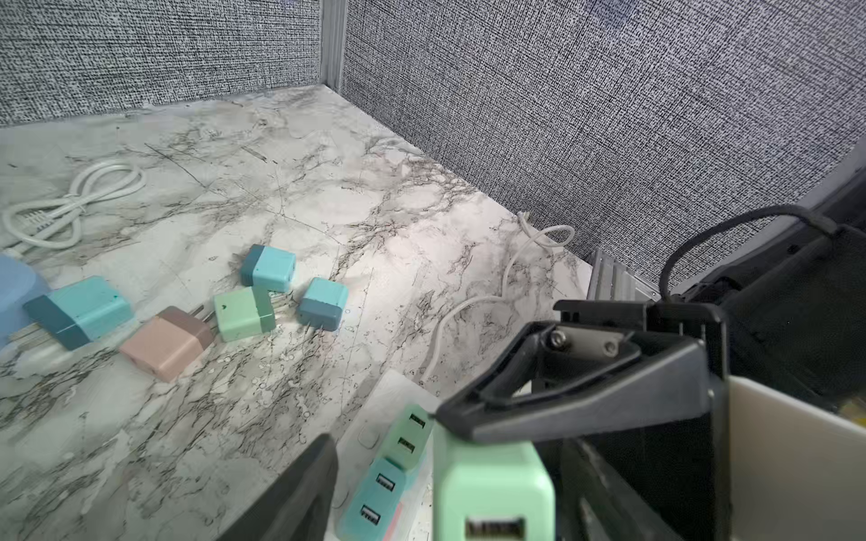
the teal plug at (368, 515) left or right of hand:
left
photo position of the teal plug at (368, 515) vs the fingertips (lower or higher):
lower
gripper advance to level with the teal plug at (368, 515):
4.2 centimeters
